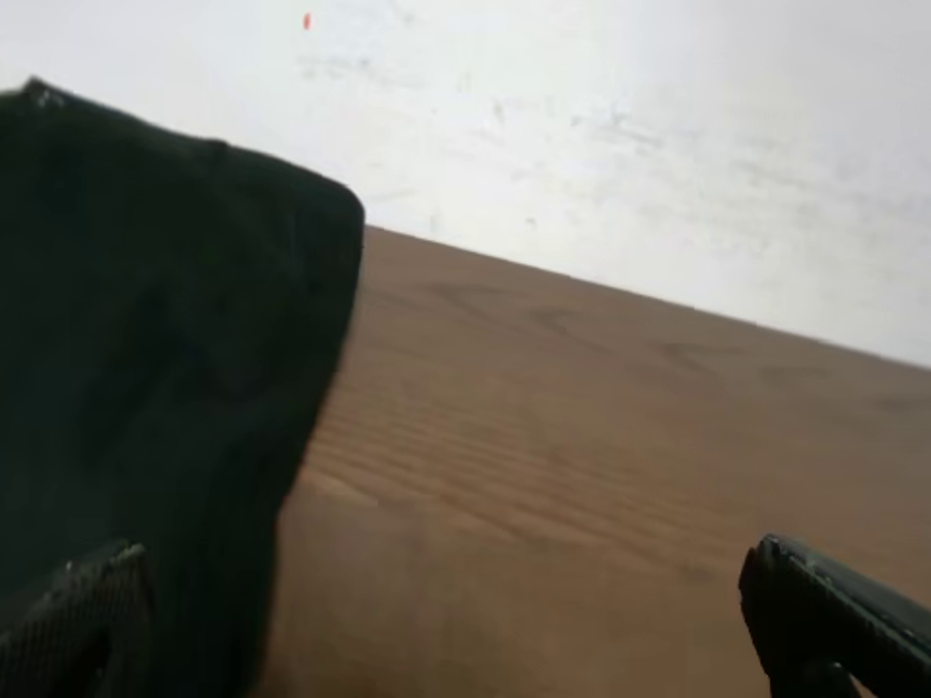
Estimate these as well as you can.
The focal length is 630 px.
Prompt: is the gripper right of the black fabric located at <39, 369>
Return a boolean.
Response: True

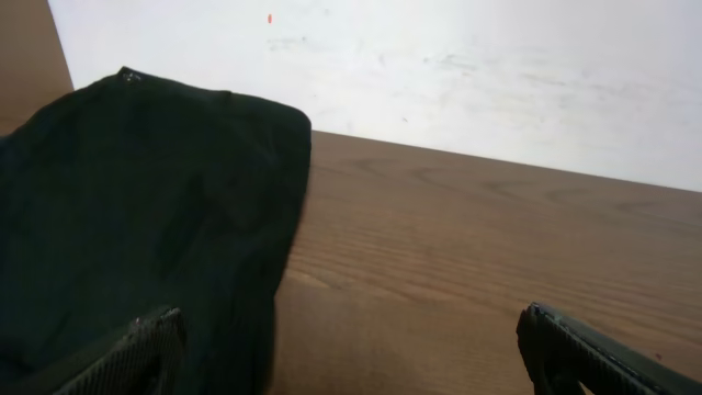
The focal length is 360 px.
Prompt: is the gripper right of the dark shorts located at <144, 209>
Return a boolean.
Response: True

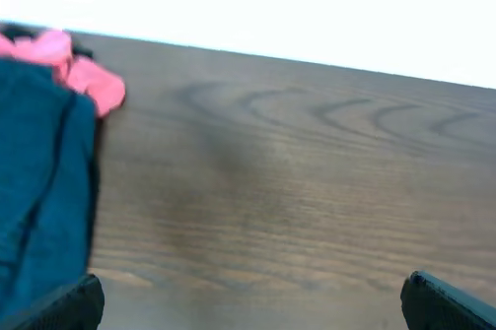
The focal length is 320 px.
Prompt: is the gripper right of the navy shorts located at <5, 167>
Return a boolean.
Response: True

